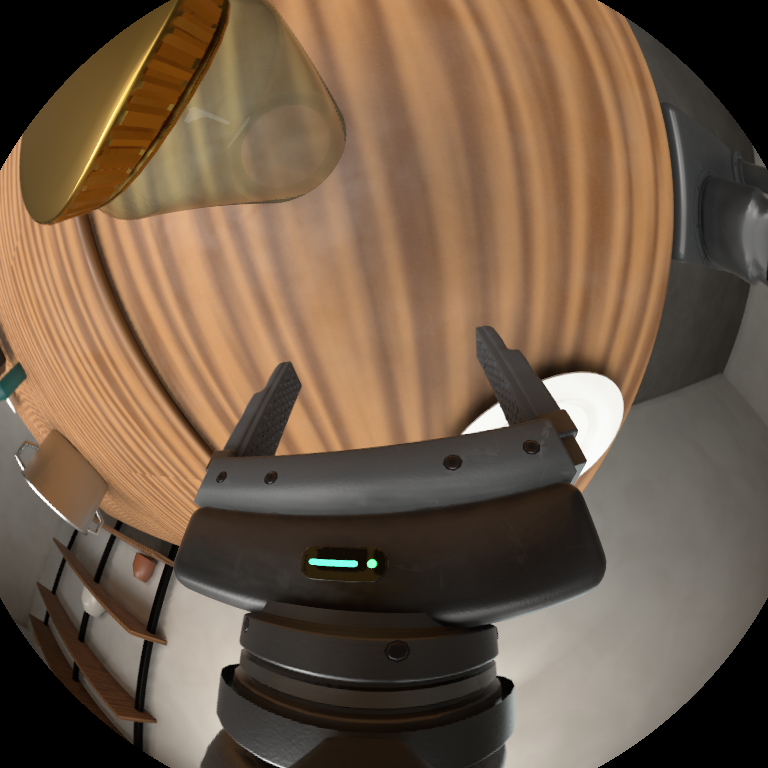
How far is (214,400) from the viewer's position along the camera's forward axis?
0.25m

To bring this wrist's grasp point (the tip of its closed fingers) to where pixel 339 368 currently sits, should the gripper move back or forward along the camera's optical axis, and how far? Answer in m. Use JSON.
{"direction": "forward", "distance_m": 0.065}

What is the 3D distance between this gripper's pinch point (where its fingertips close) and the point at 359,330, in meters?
0.05

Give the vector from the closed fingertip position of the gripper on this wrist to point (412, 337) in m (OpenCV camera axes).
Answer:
(0.023, -0.020, 0.046)

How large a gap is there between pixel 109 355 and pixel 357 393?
0.30 metres

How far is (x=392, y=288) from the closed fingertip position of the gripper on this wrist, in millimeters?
57

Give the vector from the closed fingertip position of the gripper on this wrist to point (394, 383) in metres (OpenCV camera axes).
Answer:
(0.010, 0.015, 0.073)

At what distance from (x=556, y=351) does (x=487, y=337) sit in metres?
0.12

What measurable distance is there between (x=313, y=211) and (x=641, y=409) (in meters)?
2.39

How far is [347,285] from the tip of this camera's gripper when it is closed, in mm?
63

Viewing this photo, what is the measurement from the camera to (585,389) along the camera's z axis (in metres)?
0.21

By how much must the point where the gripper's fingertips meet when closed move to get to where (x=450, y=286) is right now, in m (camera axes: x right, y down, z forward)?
(0.048, -0.053, 0.021)

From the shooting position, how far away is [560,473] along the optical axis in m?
0.05

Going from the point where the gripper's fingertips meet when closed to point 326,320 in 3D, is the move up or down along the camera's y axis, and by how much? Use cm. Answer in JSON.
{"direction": "up", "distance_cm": 3.2}

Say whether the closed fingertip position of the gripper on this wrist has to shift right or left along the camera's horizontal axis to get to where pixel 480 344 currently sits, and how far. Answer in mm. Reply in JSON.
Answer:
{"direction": "right", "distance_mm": 52}

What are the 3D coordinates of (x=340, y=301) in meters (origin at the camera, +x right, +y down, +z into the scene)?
(-0.031, -0.060, 0.184)

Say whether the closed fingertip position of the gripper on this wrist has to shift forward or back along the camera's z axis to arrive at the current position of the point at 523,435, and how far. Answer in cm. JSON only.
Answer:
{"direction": "back", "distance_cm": 9.2}

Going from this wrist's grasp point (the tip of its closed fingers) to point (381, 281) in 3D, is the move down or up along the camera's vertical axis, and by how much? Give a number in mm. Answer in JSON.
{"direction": "up", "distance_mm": 55}

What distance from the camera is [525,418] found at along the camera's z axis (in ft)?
0.28

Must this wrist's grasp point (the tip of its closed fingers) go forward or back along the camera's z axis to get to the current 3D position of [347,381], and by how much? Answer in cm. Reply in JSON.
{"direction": "forward", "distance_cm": 7.3}
